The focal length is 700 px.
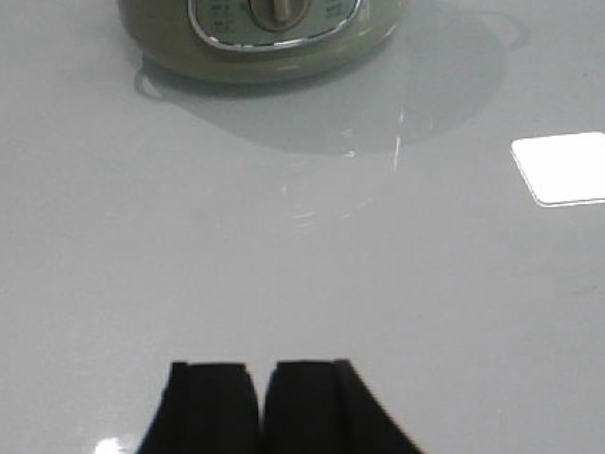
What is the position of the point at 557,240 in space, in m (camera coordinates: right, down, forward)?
(0.144, 0.008, 0.413)

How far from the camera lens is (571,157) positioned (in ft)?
1.541

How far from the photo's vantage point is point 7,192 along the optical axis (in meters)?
0.473

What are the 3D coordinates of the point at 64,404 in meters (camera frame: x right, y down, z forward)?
(-0.119, 0.089, 0.345)

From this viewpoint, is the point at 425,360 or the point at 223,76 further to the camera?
the point at 223,76

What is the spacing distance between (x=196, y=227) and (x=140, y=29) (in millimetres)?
190

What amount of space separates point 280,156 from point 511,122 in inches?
6.41

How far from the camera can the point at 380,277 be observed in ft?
1.288

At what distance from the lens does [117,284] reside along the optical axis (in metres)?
0.401

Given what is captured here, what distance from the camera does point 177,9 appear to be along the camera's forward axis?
49.1 cm

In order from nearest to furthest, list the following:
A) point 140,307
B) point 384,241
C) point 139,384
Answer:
point 139,384 < point 140,307 < point 384,241

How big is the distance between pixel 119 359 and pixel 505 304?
204mm

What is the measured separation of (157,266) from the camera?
0.409 meters

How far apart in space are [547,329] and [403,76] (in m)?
0.257

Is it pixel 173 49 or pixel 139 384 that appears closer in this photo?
pixel 139 384

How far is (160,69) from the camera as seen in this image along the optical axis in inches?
23.01

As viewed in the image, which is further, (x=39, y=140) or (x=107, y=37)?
(x=107, y=37)

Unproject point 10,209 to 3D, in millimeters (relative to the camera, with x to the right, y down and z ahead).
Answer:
(-195, -12, 460)

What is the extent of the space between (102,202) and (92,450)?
7.20 inches

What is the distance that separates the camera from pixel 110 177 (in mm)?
478

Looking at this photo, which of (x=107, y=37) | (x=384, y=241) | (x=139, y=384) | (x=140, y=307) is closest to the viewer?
(x=139, y=384)

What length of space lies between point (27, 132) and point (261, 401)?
31.5 centimetres

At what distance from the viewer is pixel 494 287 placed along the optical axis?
0.386 meters
